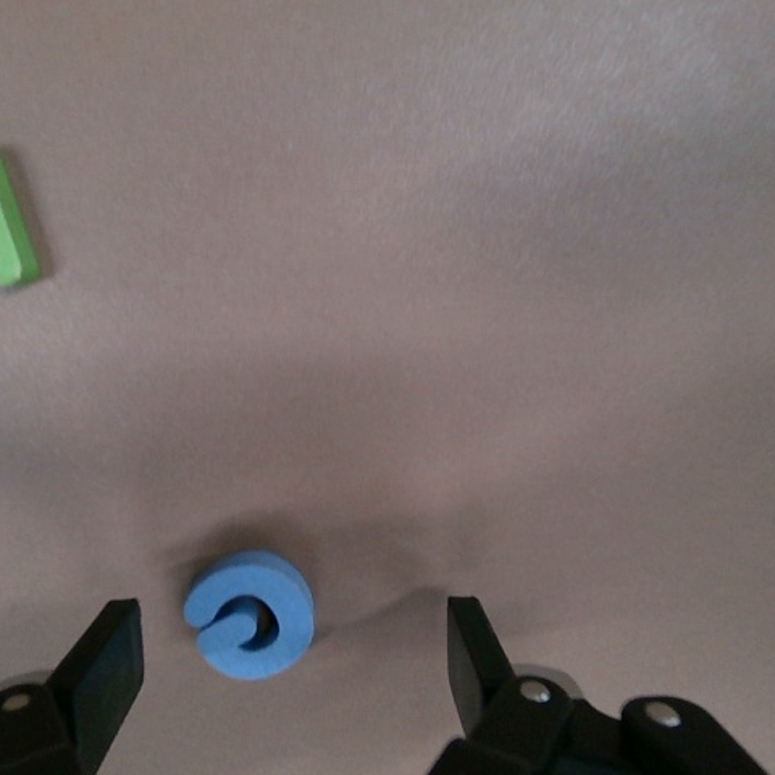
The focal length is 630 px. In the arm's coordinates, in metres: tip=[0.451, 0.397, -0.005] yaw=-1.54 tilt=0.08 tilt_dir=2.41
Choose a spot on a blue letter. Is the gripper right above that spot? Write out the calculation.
Blue letter: at (247, 614)
Spot straight below the gripper: (293, 617)
Offset right in the image ≈ -0.010 m
Offset up in the image ≈ 0.007 m
Image right, in the arm's axes = (cos(yaw), sin(yaw)) = (cos(-1.54), sin(-1.54)) = (0.031, -1.000)
Image up, in the arm's axes = (-sin(yaw), cos(yaw)) = (1.000, 0.031)
Move = offset right × image right + offset up × image up = -0.010 × (0.031, -1.000) + 0.007 × (1.000, 0.031) = (0.007, 0.010) m
Target = tip + move = (0.451, 0.397) + (0.007, 0.010) = (0.458, 0.407) m
Length of the move = √(0.007² + 0.010²) = 0.012 m
Lined up (within 0.02 m)? 0.012 < 0.02, so yes
